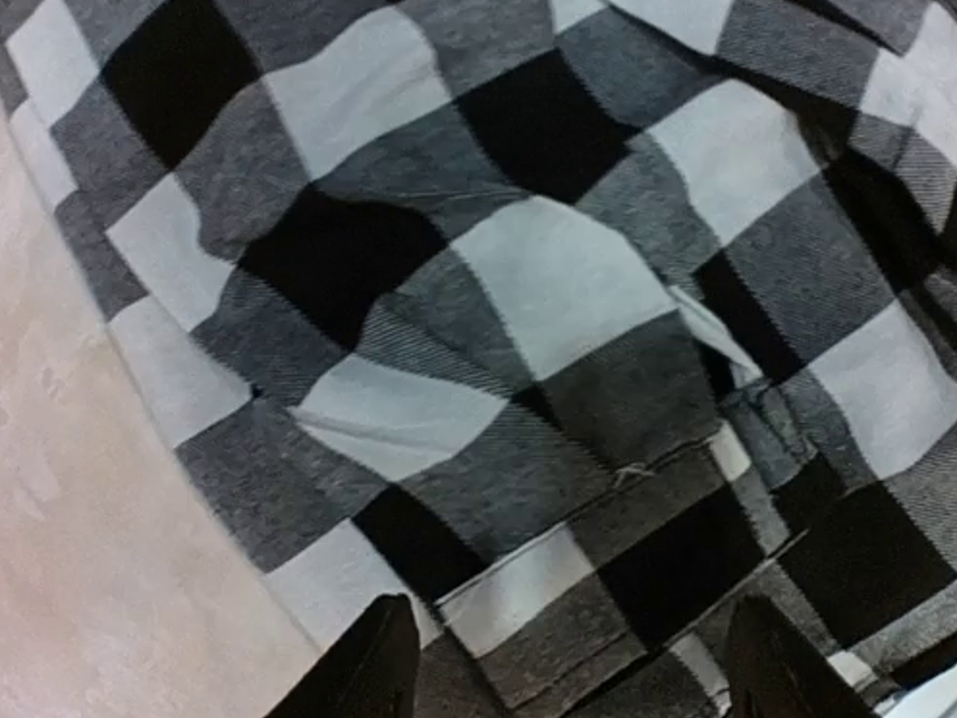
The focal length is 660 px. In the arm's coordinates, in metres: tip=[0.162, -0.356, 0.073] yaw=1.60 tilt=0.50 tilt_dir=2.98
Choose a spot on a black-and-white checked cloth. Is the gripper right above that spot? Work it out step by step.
Black-and-white checked cloth: at (602, 238)
Where the gripper would land: (548, 529)
Gap right in the picture ≈ 0.012 m
Gap up in the picture ≈ 0.067 m
Picture right, in the arm's axes = (cos(yaw), sin(yaw)) = (cos(1.60), sin(1.60)) = (-0.029, 1.000)
Picture up, in the arm's axes = (-sin(yaw), cos(yaw)) = (-1.000, -0.029)
Move = gap right · picture right + gap up · picture up = 0.012 · (-0.029, 1.000) + 0.067 · (-1.000, -0.029) = (-0.067, 0.010) m
Target = tip + move = (0.162, -0.356) + (-0.067, 0.010) = (0.095, -0.346) m
Length of the move = √((-0.067)² + 0.010²) = 0.068 m
Lined up (within 0.02 m)? 0.068 ≥ 0.02, so no
